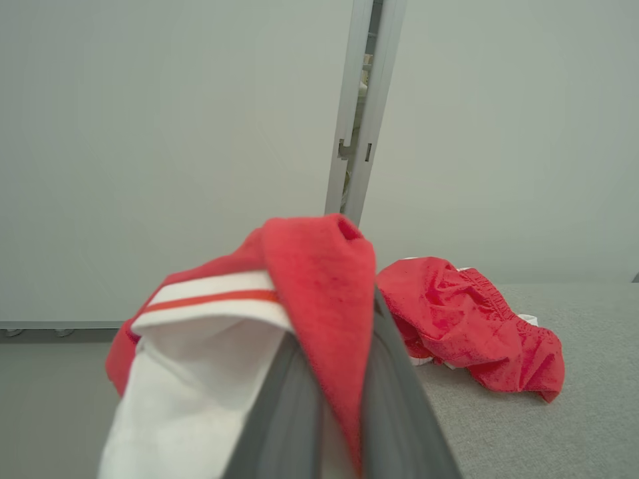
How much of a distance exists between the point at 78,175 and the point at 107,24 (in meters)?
0.24

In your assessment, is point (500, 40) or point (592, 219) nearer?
point (500, 40)

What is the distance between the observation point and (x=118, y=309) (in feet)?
2.28

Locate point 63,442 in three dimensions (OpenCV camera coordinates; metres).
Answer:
(-0.415, 0.328, 0.512)

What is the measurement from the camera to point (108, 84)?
53.8 centimetres

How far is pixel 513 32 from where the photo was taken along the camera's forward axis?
60.4 centimetres

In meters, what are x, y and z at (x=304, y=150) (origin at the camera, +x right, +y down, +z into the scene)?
(-0.027, -0.165, 0.633)

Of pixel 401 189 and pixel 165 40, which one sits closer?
pixel 165 40

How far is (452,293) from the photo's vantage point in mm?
314

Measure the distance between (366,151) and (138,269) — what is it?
50.4cm

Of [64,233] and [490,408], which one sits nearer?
[490,408]

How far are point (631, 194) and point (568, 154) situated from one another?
25.5 centimetres

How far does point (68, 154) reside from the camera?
22.34 inches

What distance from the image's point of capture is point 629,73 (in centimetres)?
66.6

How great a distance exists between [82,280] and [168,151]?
1.041ft

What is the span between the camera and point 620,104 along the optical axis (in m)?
0.69

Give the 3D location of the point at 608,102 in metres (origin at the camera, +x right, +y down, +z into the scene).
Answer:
(0.612, -0.292, 0.688)

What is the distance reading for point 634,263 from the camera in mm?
898

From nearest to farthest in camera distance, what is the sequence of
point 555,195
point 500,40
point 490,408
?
point 490,408, point 500,40, point 555,195

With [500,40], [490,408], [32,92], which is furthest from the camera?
[500,40]

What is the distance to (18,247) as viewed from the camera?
0.61 metres

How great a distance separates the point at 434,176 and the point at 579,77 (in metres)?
0.34

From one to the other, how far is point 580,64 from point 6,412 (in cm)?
123.8
